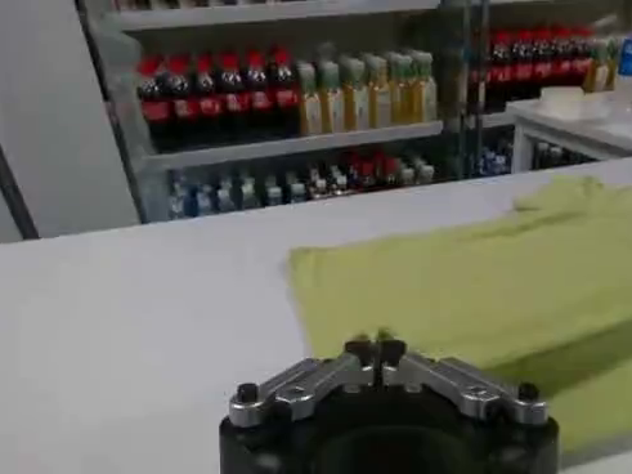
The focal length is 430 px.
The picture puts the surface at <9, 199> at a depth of 1.79 m.
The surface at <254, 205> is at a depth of 1.35 m.
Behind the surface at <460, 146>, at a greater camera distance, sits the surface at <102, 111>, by 0.45 m.
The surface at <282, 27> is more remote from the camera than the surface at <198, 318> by 1.08 m.
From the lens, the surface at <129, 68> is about 1.23 m away.
